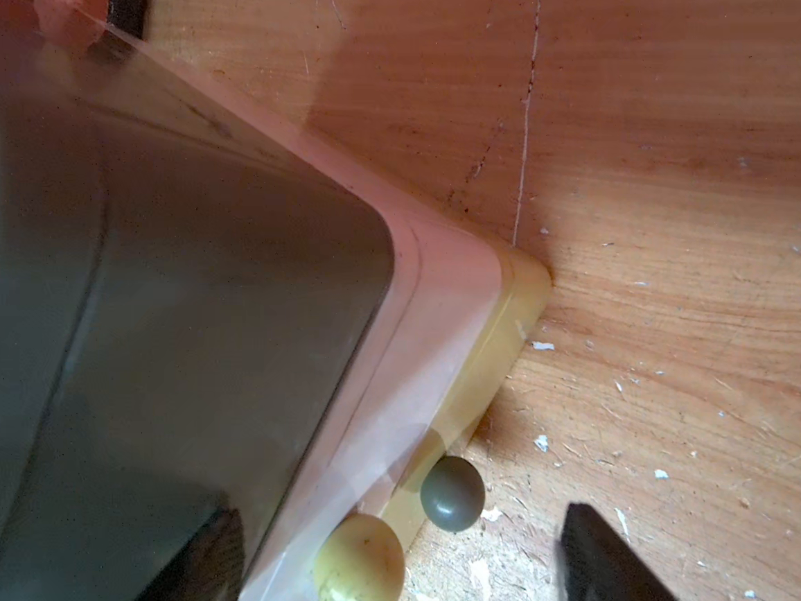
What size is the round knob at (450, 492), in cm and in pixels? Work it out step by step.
Physical span ≈ 2.7 cm
Edge pixels: (426, 476), (480, 512)
Span in pixels = √((480 - 426)² + (512 - 476)²) = 65 px
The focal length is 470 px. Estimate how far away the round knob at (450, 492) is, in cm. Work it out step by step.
Depth = focal length · physical span / span in pixels = 470 · 2.7 / 65 = 19.5 cm
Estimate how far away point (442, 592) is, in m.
0.25
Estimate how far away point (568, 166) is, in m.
0.23
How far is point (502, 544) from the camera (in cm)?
23.1
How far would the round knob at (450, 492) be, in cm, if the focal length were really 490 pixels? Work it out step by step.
Depth = focal length · physical span / span in pixels = 490 · 2.7 / 65 = 20.4 cm
